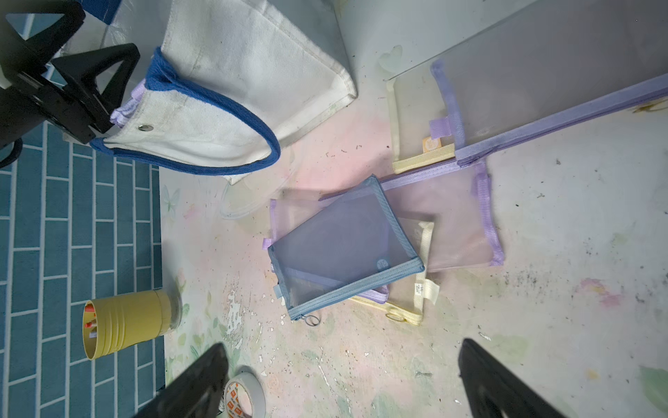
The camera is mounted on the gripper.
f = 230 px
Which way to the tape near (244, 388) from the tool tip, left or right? Left
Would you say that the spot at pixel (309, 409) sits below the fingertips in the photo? Yes
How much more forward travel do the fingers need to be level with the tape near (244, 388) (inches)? 7.5 in
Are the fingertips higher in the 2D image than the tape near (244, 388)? Yes
